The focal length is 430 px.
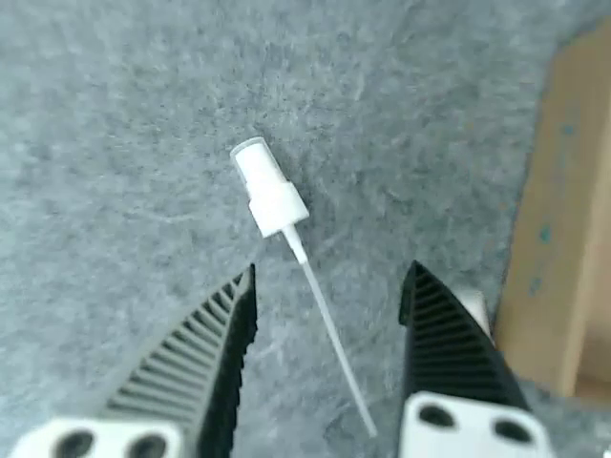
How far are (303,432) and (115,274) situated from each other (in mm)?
119

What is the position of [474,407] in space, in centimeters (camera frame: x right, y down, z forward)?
(3.1, 3.2, 7.9)

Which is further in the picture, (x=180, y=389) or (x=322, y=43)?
(x=322, y=43)

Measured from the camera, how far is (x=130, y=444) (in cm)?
7.1

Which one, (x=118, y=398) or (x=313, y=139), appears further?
(x=313, y=139)

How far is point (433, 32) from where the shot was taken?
0.242 metres

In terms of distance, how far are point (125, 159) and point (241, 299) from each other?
0.135m

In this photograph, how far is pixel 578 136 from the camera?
194 mm

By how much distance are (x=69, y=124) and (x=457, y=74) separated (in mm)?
207

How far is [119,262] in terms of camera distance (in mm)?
211

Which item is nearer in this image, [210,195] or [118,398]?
[118,398]

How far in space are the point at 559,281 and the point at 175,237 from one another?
0.178m

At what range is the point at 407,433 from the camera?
7.2 centimetres

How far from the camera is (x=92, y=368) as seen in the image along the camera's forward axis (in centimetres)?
20.4

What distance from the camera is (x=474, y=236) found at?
226 mm

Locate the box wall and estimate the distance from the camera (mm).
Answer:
(563,239), 190 mm

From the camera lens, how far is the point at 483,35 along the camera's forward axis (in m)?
0.245

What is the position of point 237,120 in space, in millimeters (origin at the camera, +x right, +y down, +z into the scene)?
(-35, -58, 224)
